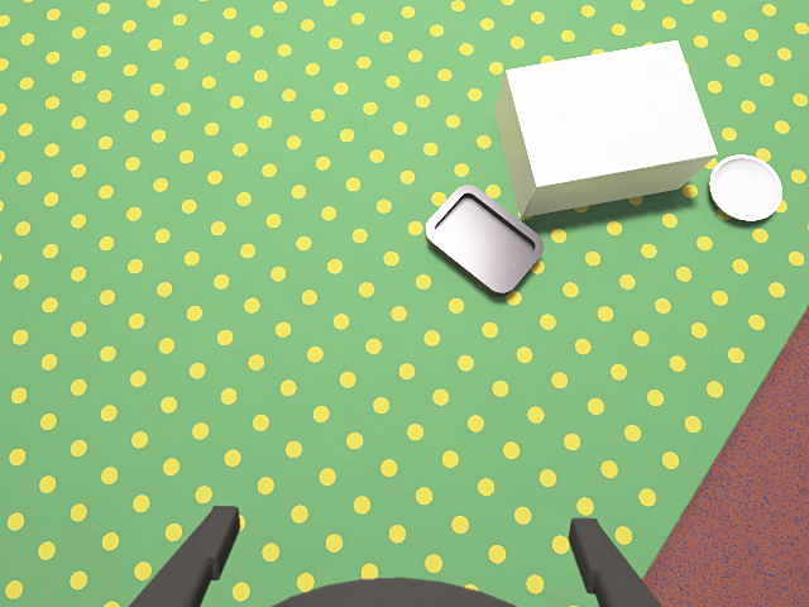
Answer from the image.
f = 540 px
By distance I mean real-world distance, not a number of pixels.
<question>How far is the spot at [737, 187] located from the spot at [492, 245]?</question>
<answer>23.5 centimetres</answer>
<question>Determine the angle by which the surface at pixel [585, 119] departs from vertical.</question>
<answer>90 deg</answer>
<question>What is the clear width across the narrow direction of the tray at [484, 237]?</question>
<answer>5.1 centimetres</answer>
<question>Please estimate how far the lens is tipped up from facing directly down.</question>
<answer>13 deg</answer>
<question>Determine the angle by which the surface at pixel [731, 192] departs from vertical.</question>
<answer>90 deg</answer>
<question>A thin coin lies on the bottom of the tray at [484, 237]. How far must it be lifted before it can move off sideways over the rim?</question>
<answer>1.0 centimetres</answer>
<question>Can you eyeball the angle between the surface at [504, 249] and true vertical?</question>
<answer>90 deg</answer>
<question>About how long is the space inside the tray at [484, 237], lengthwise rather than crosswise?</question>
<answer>8.0 centimetres</answer>
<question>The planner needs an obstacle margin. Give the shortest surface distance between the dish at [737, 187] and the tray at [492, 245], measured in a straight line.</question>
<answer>16.2 centimetres</answer>
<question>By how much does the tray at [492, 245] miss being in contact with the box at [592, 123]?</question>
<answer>1.0 centimetres</answer>
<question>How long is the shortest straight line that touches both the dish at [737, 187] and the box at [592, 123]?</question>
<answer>2.2 centimetres</answer>
